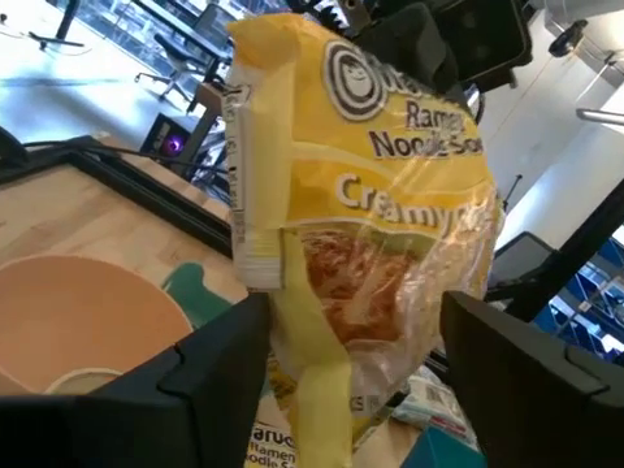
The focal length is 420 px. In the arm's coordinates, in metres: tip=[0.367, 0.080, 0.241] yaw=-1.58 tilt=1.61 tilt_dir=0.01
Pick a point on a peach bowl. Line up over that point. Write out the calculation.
Peach bowl: at (63, 326)
Going straight down, the gripper lands at: (362, 311)
Offset right in the picture ~ -0.124 m
Offset up in the picture ~ 0.203 m (as if seen from straight overhead; perspective puts the point's pixel below the landing spot)
Picture right, in the arm's axes = (cos(yaw), sin(yaw)) = (cos(-1.58), sin(-1.58)) = (-0.009, -1.000)
Picture up, in the arm's axes = (-sin(yaw), cos(yaw)) = (1.000, -0.009)
Move = offset right * picture right + offset up * picture up = -0.124 * (-0.009, -1.000) + 0.203 * (1.000, -0.009) = (0.204, 0.122) m
Goal = tip + move = (0.367, 0.080) + (0.204, 0.122) = (0.571, 0.202) m
Length of the move = sqrt(0.204**2 + 0.122**2) = 0.238 m
Lined up to begin with (within 0.02 m)? 0.238 >= 0.02, so no
